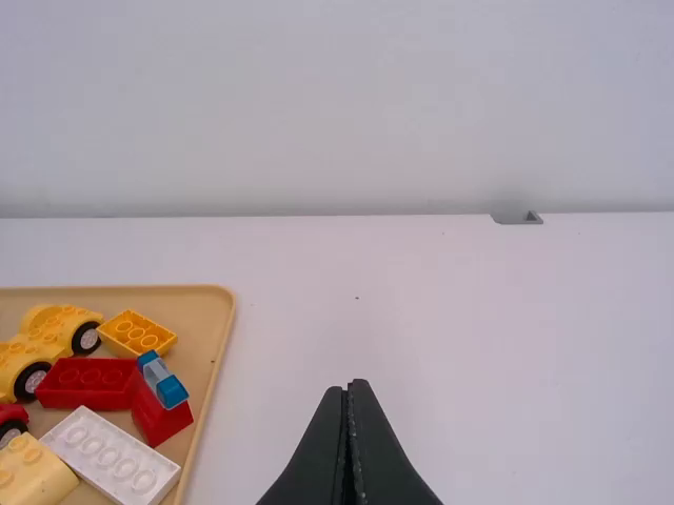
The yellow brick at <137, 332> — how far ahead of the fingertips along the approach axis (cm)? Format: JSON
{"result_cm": 20.6}
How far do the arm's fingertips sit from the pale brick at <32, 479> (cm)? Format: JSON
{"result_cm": 25.5}
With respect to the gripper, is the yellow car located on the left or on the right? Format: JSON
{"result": "left"}
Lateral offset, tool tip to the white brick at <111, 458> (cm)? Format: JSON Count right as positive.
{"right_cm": -14.7}
